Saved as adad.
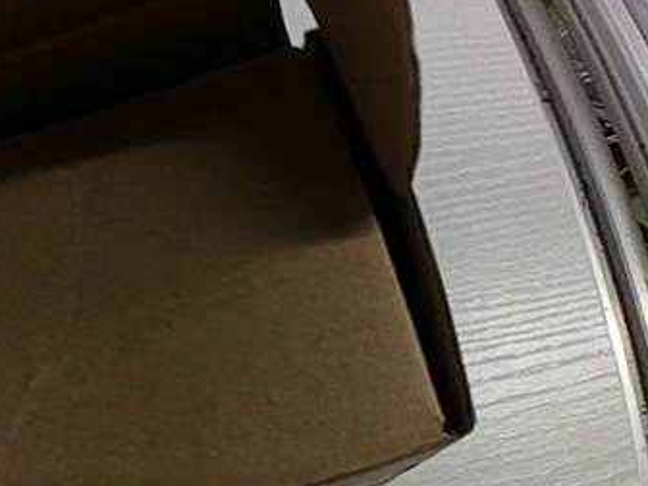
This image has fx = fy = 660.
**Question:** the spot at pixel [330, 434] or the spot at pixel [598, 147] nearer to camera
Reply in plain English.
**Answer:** It looks like the spot at pixel [330, 434] is nearer.

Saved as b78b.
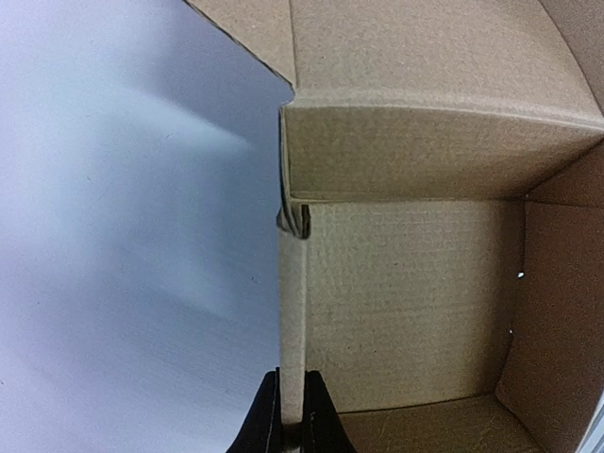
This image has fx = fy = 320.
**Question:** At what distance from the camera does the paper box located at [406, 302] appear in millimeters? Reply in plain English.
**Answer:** Approximately 123 mm.

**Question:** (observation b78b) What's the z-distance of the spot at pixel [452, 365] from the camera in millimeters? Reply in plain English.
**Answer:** The spot at pixel [452, 365] sits about 126 mm away.

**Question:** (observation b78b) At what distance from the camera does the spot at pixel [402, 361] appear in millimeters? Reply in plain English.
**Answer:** It's about 126 mm away.

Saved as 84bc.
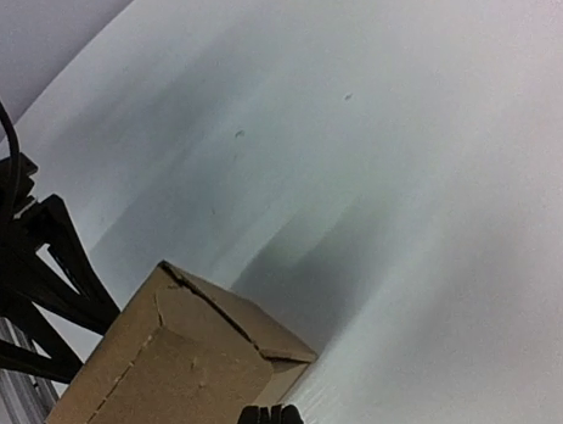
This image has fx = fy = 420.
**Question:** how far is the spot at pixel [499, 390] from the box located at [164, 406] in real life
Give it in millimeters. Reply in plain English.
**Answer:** Somewhere around 176 mm.

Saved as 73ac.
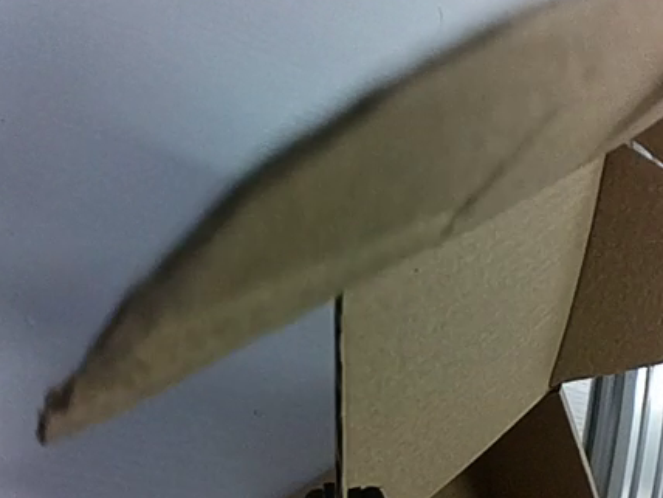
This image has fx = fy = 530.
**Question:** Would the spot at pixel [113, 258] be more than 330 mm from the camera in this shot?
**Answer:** no

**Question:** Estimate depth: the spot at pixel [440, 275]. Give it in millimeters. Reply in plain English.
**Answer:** About 108 mm.

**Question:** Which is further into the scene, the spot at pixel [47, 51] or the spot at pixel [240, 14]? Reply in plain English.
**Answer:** It's the spot at pixel [240, 14].

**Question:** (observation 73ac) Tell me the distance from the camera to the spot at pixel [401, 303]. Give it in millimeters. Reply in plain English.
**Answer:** The depth is 103 mm.

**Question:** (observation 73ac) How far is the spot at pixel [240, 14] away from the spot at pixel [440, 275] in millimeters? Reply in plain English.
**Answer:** It's about 169 mm.

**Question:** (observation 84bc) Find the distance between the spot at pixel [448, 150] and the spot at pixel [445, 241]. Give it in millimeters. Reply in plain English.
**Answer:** It comes to 63 mm.

